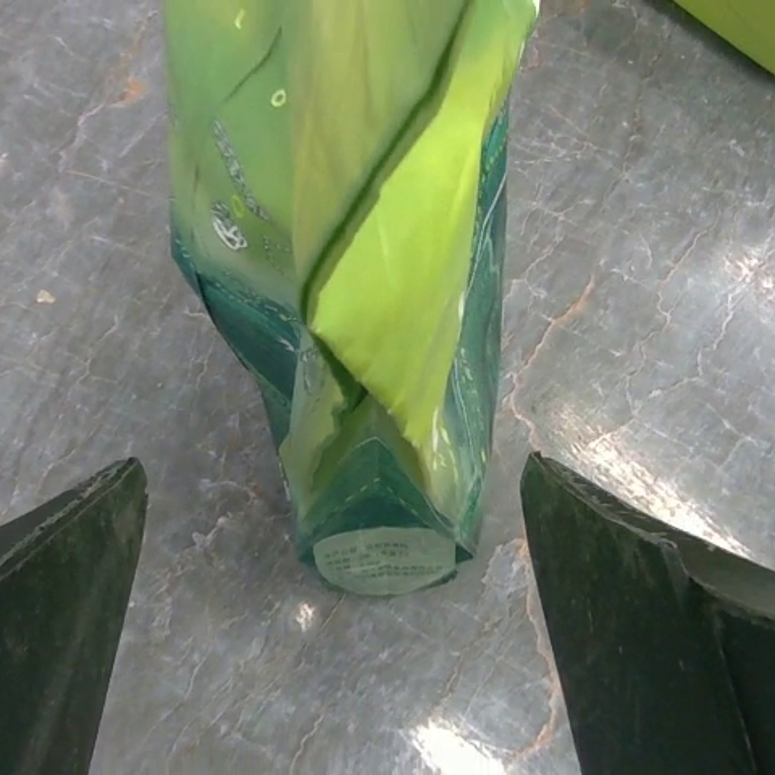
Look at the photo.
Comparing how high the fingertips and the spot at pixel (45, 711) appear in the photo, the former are higher.
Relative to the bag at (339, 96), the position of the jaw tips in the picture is lower.
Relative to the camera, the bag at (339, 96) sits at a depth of 0.085 m.
